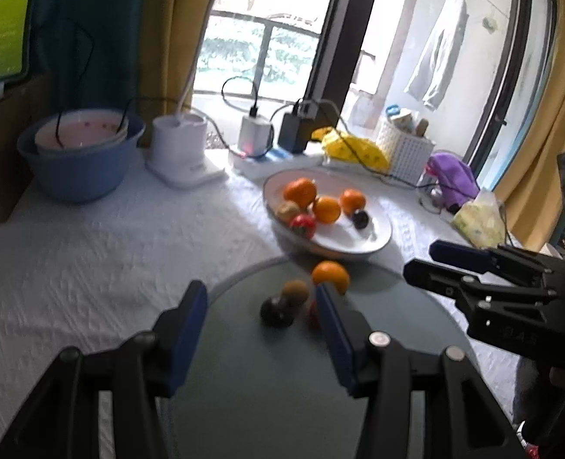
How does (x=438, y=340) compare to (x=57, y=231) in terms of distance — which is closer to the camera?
(x=57, y=231)

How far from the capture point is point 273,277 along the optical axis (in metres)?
0.254

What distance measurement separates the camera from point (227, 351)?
0.597ft

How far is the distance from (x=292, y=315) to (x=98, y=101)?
40.4 cm

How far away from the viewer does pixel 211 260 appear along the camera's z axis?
25.2 cm

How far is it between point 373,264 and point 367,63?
229.7 centimetres

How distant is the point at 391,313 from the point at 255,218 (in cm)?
19.3

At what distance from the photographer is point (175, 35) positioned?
0.263 m

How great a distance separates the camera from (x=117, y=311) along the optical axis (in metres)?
0.176

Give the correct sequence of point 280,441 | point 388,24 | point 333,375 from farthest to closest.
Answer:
point 388,24 > point 333,375 > point 280,441

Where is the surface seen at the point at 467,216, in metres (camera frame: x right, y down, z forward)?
(0.353, -0.022, 0.416)

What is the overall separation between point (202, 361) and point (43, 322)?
13.6 cm

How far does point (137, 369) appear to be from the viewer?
0.195 feet

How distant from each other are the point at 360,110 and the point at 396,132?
5.847 ft

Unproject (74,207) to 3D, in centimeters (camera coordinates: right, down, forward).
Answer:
(-24.1, -2.4, 23.9)

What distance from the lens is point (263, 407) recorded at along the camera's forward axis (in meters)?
0.154

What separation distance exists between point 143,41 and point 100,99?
11.4 centimetres

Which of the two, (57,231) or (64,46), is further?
(64,46)

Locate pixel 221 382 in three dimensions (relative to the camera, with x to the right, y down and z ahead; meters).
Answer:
(-0.040, 0.108, 0.161)

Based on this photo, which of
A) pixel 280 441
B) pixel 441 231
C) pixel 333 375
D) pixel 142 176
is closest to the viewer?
pixel 280 441

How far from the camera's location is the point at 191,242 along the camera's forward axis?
26.2 cm

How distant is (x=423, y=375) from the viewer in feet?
0.218

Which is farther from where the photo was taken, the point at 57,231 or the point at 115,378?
the point at 57,231
